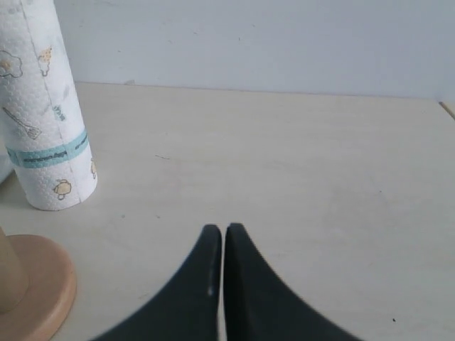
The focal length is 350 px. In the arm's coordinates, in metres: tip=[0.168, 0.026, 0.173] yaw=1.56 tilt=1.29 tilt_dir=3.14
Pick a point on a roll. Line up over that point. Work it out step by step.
Roll: at (46, 106)
Going straight down, the gripper lands: below the image
Error right in the image: about -0.173 m
Error up in the image: about 0.229 m
Image right, in the arm's axes = (cos(yaw), sin(yaw)) = (cos(1.56), sin(1.56)) = (0.011, 1.000)
Image up, in the arm's axes = (-sin(yaw), cos(yaw)) = (-1.000, 0.011)
Move = error right * image right + error up * image up = -0.173 * (0.011, 1.000) + 0.229 * (-1.000, 0.011) = (-0.231, -0.170) m
Goal = tip + move = (0.168, 0.026) + (-0.231, -0.170) = (-0.063, -0.144) m
Distance to move = sqrt((-0.231)^2 + (-0.170)^2) = 0.287 m
Already lined up (within 0.02 m)? 0.287 >= 0.02, so no
